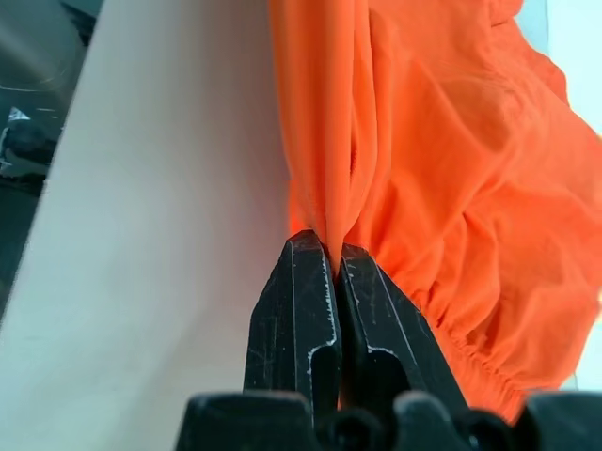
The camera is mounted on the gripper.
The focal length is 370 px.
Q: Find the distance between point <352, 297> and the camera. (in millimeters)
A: 67 mm
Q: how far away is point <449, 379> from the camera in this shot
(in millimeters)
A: 57 mm
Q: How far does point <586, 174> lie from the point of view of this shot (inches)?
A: 8.5 in
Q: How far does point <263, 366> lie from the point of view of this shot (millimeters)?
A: 57 mm
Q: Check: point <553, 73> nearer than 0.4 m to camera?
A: Yes
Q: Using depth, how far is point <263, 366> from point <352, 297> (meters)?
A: 0.020 m
